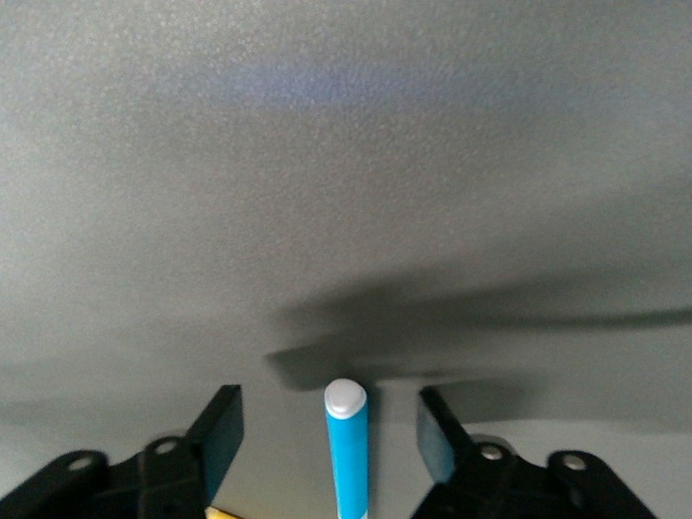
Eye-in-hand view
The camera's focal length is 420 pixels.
<question>Give me the depth of the spot at pixel <335, 426>. In metres, please. Roughly is fine. Just the number.</question>
<answer>0.14</answer>
<question>Quick one: the spot at pixel <199, 252> or the spot at pixel <28, 279>, which is farther out from the camera?</question>
<answer>spot at pixel <28, 279></answer>
<question>From this vantage point, how far off is the spot at pixel <639, 278> (metres)? Roughly is fine. Just the number.</question>
<answer>0.10</answer>
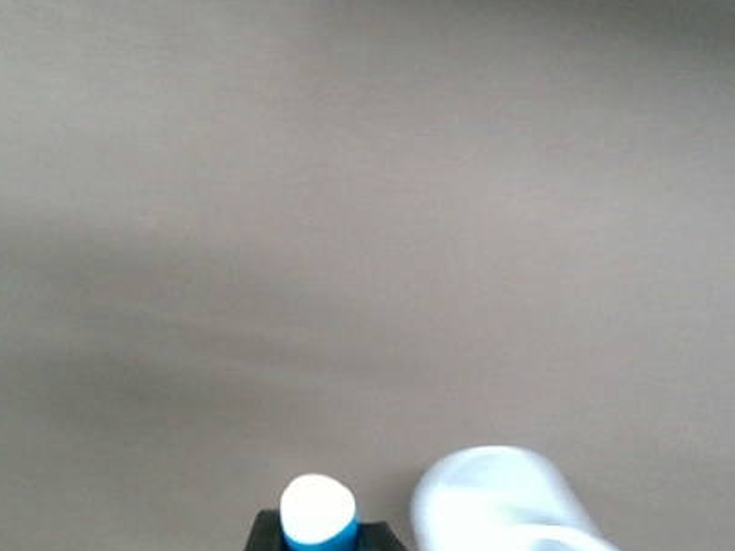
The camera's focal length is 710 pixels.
<question>Give me the depth of the spot at pixel <441, 220>. In metres, please. Roughly is fine. Just the number.</question>
<answer>0.38</answer>
<question>From this vantage point, how far off is the spot at pixel <228, 444> (metres)? Roughly is fine. Just the number.</question>
<answer>0.39</answer>
